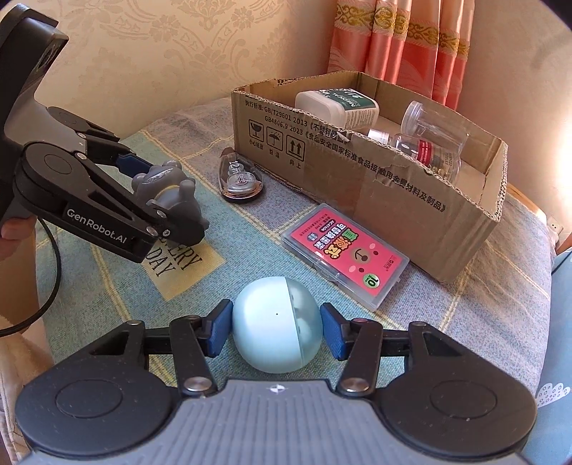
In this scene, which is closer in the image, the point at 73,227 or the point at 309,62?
the point at 73,227

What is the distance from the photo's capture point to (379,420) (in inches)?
1.72

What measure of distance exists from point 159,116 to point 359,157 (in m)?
0.35

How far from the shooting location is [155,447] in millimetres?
35

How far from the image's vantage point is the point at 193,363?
0.07 m

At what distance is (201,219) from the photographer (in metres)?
0.18

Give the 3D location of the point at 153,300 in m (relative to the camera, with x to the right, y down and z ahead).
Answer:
(-0.086, 0.039, 0.171)

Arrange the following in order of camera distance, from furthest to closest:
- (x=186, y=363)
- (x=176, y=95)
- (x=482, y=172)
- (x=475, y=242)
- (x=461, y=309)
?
(x=176, y=95) → (x=482, y=172) → (x=461, y=309) → (x=475, y=242) → (x=186, y=363)

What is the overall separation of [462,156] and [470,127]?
0.157 feet

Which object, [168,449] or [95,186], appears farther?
[95,186]

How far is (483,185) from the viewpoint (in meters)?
0.27

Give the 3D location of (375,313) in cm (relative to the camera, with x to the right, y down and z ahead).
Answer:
(6.8, 4.7, 17.0)

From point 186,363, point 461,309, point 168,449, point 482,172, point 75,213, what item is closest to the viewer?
point 168,449

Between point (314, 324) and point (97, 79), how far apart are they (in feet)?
1.31

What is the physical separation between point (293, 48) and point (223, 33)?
7.17 inches

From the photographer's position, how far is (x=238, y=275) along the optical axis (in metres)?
0.19

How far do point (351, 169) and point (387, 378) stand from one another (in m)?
0.15

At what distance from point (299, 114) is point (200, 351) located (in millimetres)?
181

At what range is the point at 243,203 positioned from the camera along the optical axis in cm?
23.6

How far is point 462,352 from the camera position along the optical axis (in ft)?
0.21

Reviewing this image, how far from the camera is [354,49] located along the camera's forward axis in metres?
0.44

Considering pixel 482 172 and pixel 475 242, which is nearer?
pixel 475 242

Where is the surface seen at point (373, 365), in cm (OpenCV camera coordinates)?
(2.6, 3.3, 6.4)
